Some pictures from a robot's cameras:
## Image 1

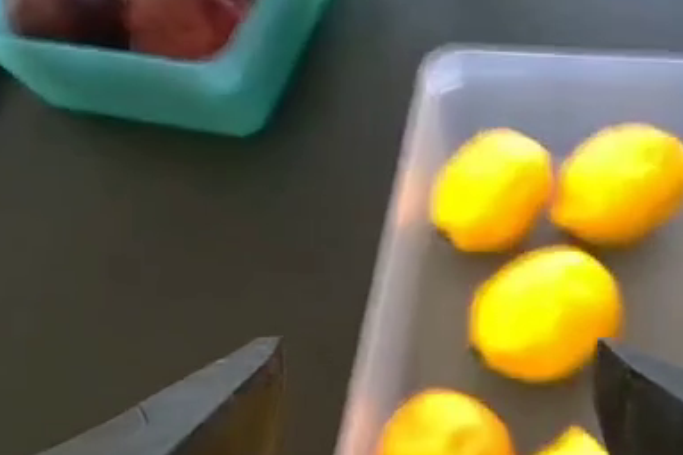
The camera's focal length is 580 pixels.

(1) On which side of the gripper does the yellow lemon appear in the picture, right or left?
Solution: Right.
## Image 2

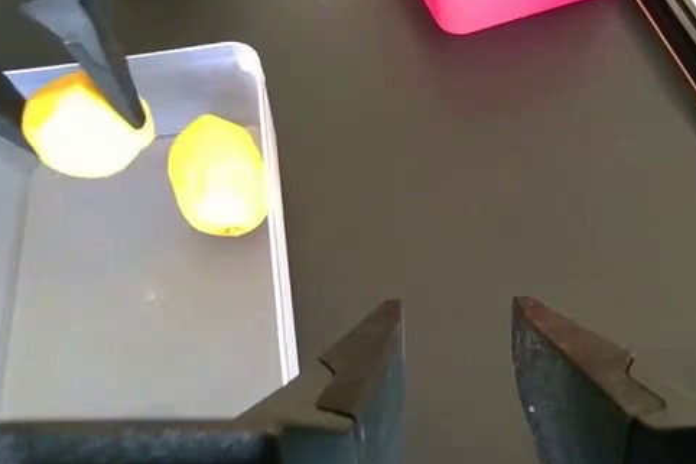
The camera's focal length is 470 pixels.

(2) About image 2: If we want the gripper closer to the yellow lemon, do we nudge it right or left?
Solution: Left.
